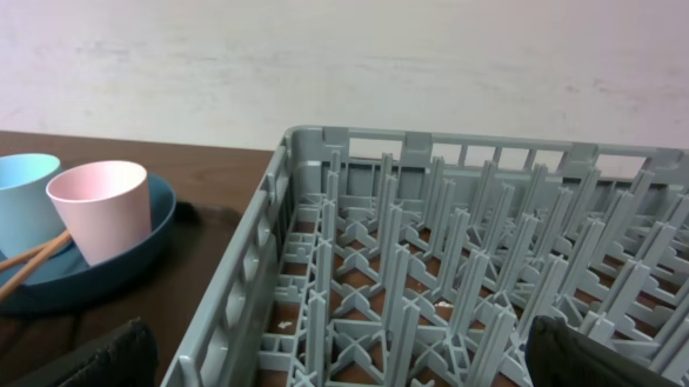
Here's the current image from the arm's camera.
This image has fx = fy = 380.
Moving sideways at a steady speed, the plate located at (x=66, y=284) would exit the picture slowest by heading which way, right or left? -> right
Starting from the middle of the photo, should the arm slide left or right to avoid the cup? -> right
